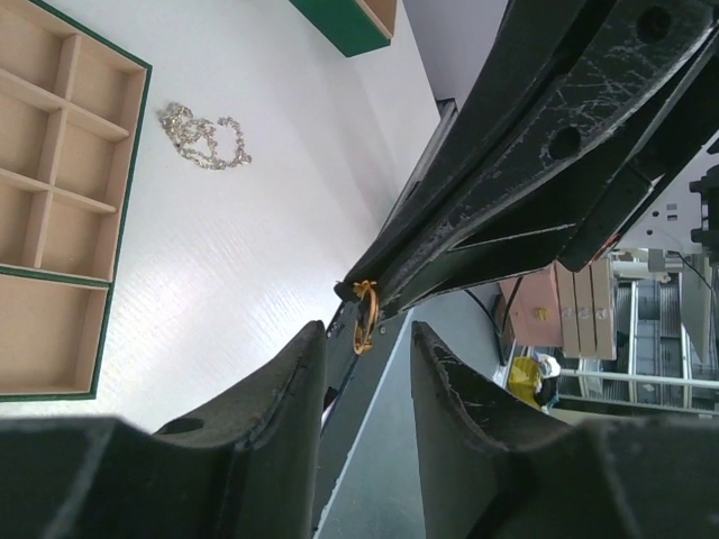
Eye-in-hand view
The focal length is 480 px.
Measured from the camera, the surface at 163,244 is 0.353 m away.
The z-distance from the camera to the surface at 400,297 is 0.157 m.
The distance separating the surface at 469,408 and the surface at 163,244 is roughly 0.320 m.
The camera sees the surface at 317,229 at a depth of 0.507 m.
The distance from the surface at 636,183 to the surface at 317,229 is 0.384 m.
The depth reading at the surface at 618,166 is 0.142 m.
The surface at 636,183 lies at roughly 0.144 m from the camera.
